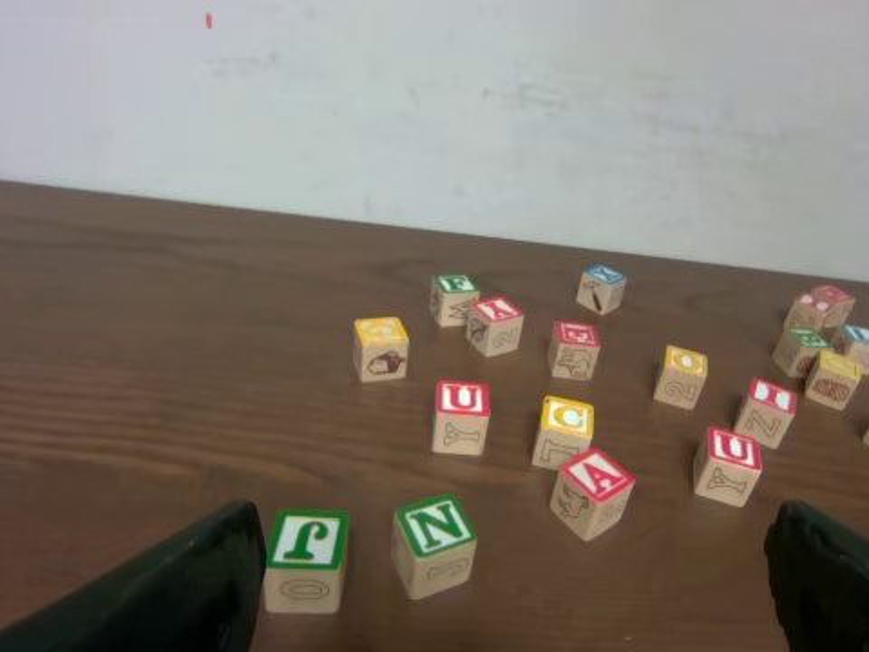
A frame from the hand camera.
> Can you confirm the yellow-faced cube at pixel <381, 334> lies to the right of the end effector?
Nope
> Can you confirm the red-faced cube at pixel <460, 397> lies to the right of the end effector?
Nope
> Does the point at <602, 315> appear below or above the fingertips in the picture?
Above
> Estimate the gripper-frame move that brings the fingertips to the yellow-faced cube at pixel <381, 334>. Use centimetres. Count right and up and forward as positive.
(-8.5, -10.1, 27.0)
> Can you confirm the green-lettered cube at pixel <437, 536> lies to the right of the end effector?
Nope
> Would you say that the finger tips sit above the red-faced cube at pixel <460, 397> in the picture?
Nope
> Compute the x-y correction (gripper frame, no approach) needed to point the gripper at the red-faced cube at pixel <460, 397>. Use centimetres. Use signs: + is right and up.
(-2.9, -11.5)
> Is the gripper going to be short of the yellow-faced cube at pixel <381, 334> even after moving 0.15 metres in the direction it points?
Yep
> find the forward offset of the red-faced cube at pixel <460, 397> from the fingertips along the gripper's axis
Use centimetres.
21.8
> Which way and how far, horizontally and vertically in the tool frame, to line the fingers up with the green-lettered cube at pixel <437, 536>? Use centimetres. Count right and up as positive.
(-3.2, -12.4)
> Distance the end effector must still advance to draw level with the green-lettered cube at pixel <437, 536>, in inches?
4.7
